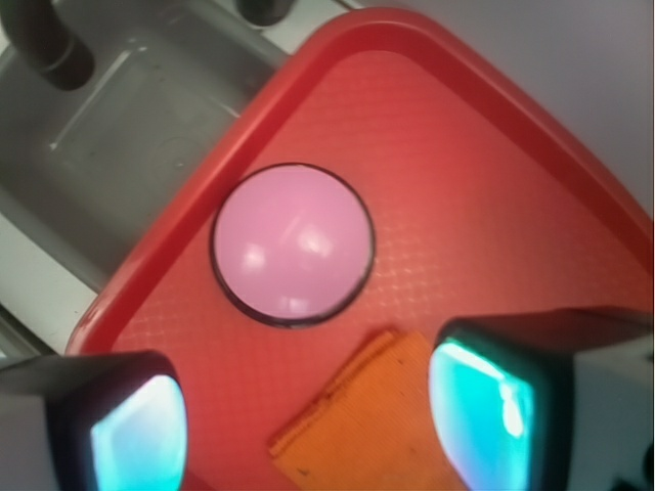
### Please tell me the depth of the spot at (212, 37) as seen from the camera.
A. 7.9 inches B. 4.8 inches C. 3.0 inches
A.

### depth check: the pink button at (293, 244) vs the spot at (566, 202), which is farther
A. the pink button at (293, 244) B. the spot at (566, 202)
B.

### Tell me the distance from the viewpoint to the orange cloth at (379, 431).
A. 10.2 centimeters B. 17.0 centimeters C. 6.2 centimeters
B.

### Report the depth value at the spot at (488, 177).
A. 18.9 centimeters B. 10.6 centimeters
A.

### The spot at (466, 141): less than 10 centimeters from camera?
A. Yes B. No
B.

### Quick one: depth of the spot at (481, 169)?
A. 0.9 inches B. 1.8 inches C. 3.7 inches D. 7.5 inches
D.

